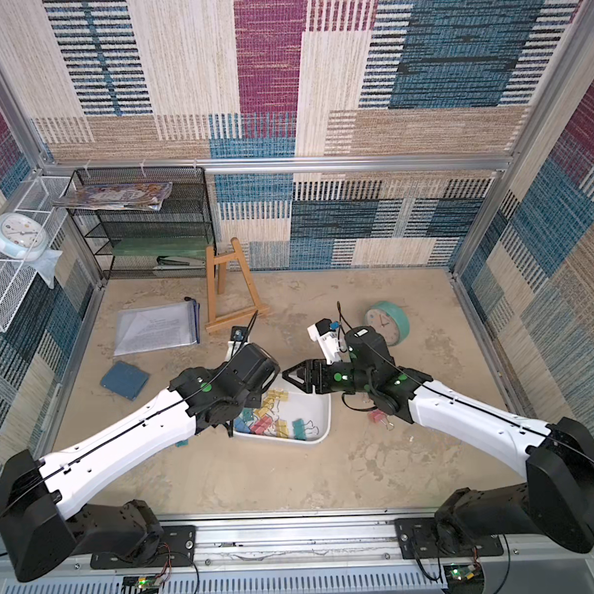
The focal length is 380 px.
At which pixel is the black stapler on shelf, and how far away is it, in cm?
(163, 259), 112.1 cm
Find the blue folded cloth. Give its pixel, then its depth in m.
(121, 374), 0.981 m
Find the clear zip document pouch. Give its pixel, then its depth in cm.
(140, 330), 108.1 cm
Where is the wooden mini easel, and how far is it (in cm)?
(232, 297), 116.9 cm
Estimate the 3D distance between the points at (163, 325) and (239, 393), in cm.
59.4
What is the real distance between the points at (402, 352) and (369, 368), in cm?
42.2
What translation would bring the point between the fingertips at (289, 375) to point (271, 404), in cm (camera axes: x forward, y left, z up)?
12.9, 3.7, -9.5
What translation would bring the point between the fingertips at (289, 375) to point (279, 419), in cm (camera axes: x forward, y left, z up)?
10.6, 1.8, -12.6
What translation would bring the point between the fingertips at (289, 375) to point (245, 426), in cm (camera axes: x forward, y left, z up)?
8.0, 10.0, -13.6
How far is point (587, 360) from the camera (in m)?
0.773
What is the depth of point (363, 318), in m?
1.048
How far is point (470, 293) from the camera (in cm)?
120.6
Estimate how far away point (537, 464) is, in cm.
42.8
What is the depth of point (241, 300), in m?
1.157
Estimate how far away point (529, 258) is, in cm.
93.4
